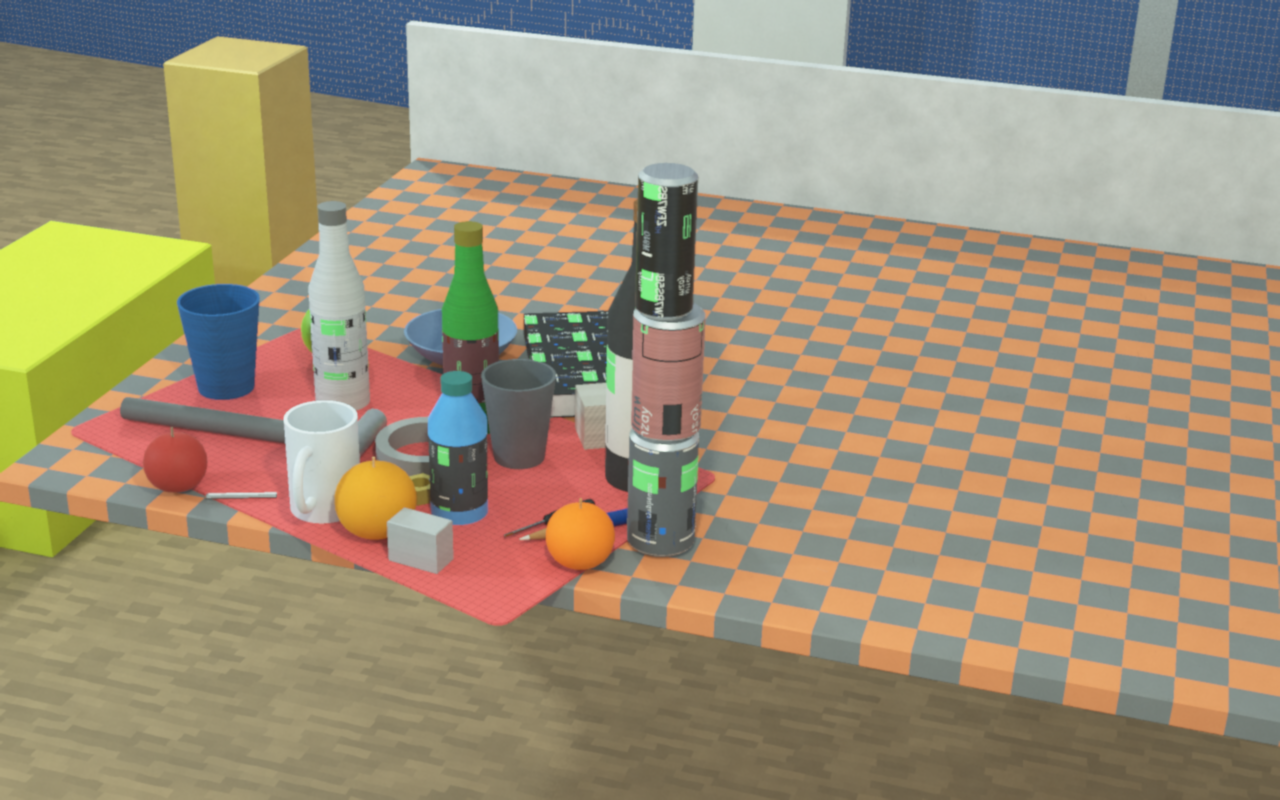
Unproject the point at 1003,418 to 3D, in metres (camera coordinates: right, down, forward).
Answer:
(0.408, 0.021, 1.974)

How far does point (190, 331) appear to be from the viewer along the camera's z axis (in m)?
1.922

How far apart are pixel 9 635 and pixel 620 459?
1.441 meters

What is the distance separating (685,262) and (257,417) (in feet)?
1.843

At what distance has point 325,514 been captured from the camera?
172.4cm

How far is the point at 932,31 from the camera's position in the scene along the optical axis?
4581mm

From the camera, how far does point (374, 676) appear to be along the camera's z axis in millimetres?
2717

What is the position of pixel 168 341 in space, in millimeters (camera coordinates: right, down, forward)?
(-873, -108, 3255)

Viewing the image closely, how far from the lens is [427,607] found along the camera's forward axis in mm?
2893

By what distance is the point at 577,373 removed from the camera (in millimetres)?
1980

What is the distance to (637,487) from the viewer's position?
166.0cm

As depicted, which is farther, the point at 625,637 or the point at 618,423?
the point at 625,637

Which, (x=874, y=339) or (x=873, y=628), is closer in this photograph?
(x=873, y=628)

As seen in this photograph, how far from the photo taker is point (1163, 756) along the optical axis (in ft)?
8.486

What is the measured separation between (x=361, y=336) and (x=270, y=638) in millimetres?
1033

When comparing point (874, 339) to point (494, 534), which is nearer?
point (494, 534)

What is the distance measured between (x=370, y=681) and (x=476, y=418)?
3.682 ft

